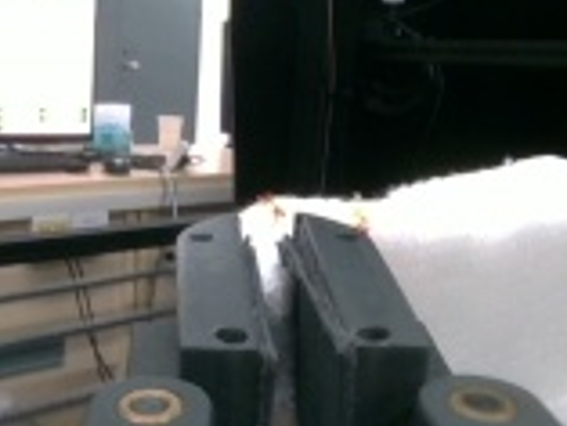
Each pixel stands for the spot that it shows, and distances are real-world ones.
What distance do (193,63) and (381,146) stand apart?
3935mm

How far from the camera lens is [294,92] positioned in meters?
1.50

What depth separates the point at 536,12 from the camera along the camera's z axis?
52.39 inches

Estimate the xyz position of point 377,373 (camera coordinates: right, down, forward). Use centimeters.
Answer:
(0.8, 1.4, 6.9)

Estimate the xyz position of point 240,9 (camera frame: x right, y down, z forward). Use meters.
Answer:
(-0.081, -0.362, 1.408)

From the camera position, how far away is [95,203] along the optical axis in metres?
1.55

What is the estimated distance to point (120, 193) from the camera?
5.191 feet

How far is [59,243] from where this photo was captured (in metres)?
1.16

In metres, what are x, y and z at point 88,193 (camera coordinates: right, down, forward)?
(-0.391, -0.040, 1.532)

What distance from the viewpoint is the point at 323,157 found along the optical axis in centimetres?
149.1

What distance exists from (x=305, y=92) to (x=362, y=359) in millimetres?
1443

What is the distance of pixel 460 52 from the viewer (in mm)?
1365

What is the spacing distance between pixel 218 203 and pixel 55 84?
466 millimetres

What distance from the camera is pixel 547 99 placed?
1318mm

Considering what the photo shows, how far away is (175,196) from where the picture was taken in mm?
1681
